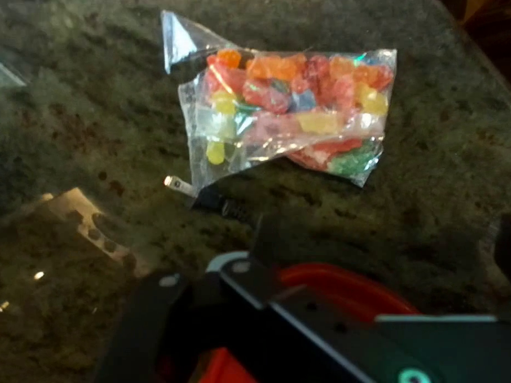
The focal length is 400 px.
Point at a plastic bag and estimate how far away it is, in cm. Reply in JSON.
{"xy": [293, 105], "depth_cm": 22.8}
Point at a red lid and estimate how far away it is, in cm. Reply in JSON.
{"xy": [357, 294], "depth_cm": 28.0}
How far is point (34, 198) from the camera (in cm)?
26.1
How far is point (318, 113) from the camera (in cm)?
22.9
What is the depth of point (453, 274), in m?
0.294
